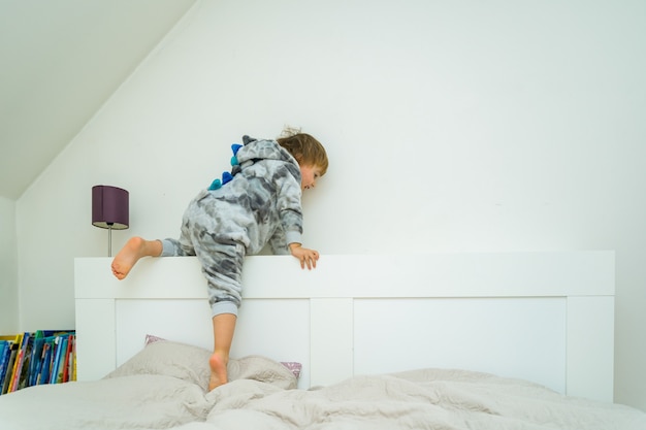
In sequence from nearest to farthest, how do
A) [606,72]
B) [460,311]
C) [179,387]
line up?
[179,387], [460,311], [606,72]

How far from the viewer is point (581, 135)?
1322 mm

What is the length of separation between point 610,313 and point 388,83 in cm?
103

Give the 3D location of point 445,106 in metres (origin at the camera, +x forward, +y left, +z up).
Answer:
(1.37, -0.45, 0.40)

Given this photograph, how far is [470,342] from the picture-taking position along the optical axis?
3.63 ft

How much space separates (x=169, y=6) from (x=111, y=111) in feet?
1.57

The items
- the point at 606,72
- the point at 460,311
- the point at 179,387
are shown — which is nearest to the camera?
the point at 179,387

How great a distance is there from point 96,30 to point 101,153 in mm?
466

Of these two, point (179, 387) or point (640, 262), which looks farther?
point (640, 262)

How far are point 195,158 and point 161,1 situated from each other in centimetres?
59

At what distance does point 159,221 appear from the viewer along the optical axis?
1.46m

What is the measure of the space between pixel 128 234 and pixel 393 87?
1.19 metres

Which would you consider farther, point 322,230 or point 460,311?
point 322,230

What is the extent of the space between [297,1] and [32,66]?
3.09 feet

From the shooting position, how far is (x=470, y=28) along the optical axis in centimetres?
137

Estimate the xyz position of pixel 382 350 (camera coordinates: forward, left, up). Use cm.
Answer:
(112, -18, -41)

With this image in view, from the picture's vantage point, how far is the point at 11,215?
1517 millimetres

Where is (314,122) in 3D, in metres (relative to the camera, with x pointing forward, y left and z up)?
(1.42, 0.03, 0.36)

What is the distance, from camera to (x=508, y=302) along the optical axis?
111 centimetres

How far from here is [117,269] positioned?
3.44ft

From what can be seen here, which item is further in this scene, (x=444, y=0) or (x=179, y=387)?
(x=444, y=0)

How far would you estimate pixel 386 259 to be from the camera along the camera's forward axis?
1.13 m

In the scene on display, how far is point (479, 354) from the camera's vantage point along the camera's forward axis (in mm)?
1103
